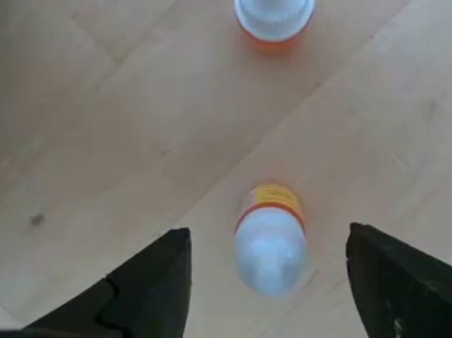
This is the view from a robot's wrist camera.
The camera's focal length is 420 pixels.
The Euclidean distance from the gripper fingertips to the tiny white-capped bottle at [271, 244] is 1.1 centimetres.
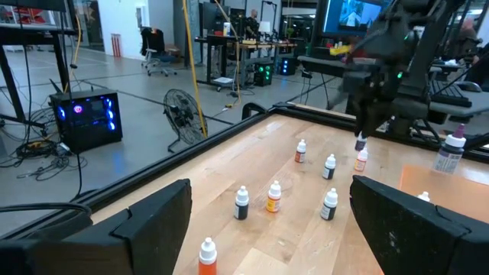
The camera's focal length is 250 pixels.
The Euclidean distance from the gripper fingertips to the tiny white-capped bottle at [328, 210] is 28.4 centimetres.
